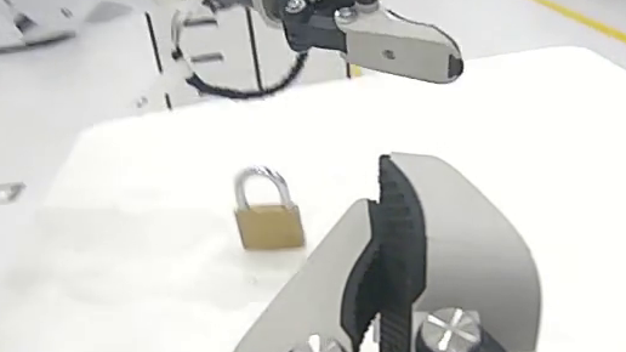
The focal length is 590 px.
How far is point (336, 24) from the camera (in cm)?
25.7
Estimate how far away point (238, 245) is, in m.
0.420
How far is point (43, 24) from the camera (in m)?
0.313
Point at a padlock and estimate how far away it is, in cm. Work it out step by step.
Pixel: (272, 222)
Edge pixels: (234, 210), (297, 206)
Size in the image = sqrt((297 - 234)**2 + (210 - 206)**2) = 63 px
Physical size ~ 4.4 cm
Depth = focal length * physical size / size in the image = 590 * 4.4 / 63 = 41.2 cm
